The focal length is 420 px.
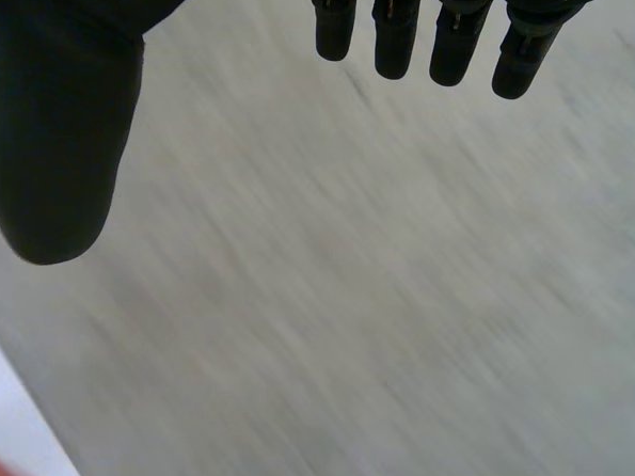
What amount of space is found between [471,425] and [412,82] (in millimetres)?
487

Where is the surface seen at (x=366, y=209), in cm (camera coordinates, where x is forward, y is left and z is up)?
(57.6, -6.7, 3.9)

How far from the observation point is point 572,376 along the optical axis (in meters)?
0.611

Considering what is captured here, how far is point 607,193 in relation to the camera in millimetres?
622

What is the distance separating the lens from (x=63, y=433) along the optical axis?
0.524 m

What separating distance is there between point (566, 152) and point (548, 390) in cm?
34.7

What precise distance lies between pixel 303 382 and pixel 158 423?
192mm

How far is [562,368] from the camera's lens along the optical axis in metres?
0.609

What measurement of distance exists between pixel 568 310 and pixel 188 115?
0.600m

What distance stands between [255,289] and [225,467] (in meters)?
0.234

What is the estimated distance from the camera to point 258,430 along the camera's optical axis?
0.554 meters

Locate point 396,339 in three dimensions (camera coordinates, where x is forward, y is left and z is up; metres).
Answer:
(0.579, -0.108, -0.139)

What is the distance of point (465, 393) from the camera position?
59.1cm

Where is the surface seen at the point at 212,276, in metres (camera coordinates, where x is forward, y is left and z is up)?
(0.549, 0.136, -0.051)

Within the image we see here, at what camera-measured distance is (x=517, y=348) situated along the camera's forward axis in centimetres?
60.1

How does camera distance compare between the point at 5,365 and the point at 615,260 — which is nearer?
the point at 5,365

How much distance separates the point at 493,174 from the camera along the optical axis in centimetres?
60.0

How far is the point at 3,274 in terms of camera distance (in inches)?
20.34

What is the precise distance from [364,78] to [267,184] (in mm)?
200
